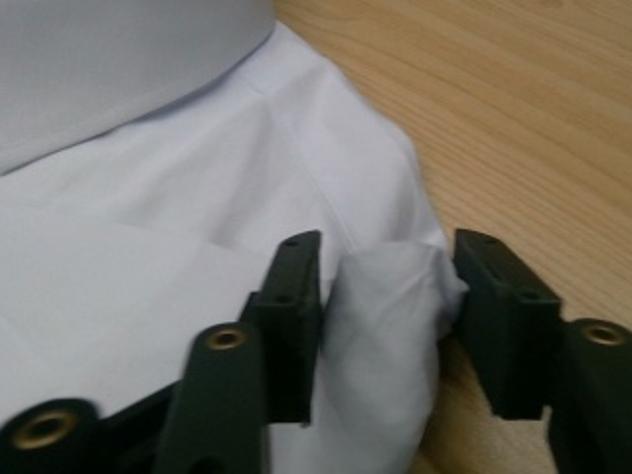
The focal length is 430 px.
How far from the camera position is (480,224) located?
12.2 cm

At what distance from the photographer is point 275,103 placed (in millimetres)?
147

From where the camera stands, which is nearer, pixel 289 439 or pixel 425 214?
pixel 289 439

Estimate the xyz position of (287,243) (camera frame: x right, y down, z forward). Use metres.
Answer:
(-0.006, 0.001, 0.091)

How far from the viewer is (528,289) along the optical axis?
0.225 ft

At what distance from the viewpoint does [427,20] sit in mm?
178

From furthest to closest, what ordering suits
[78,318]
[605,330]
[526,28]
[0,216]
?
[526,28] > [0,216] > [78,318] > [605,330]

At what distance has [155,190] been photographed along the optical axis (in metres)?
0.132

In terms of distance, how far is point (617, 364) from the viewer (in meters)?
0.057

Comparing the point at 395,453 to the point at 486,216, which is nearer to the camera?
the point at 395,453

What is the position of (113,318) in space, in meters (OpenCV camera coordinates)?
(-0.050, 0.021, 0.111)

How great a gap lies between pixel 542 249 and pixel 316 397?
0.078m

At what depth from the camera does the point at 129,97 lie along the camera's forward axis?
151 mm

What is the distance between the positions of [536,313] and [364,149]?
0.268ft

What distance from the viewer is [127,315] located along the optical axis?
4.39 inches

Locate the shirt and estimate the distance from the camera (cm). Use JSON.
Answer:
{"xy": [176, 178], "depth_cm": 13.3}

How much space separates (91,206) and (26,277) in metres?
0.026

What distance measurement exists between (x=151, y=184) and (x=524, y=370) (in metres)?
0.113
